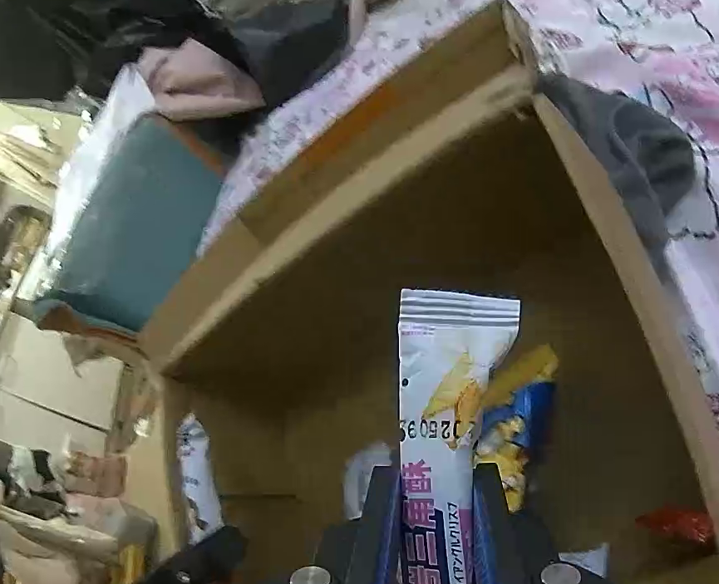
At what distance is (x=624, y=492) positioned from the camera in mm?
195

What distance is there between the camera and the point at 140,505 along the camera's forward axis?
1.856 meters

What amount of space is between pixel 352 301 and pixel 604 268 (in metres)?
0.134

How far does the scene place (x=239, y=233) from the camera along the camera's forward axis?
17.59 inches

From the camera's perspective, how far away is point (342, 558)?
8.5cm

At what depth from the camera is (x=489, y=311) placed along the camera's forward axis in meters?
0.135

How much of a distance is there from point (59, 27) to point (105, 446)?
2089 millimetres

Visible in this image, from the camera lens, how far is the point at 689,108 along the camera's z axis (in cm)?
25.2

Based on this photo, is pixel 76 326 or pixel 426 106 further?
pixel 76 326

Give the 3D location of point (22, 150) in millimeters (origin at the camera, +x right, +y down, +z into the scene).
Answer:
(-2146, -937, 2634)

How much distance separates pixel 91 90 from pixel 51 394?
188.0cm

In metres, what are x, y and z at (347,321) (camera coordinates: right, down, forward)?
(-0.007, 0.017, 0.298)

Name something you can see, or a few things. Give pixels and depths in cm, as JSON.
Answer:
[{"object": "slim white-and-purple snack packet", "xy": [448, 430], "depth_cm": 12.1}]

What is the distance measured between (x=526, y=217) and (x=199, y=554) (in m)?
0.217

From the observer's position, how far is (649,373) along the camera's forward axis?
205 mm

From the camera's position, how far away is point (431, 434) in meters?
0.121

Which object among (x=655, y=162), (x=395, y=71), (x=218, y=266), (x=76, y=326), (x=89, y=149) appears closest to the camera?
(x=655, y=162)

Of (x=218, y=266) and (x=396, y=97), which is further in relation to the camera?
(x=218, y=266)
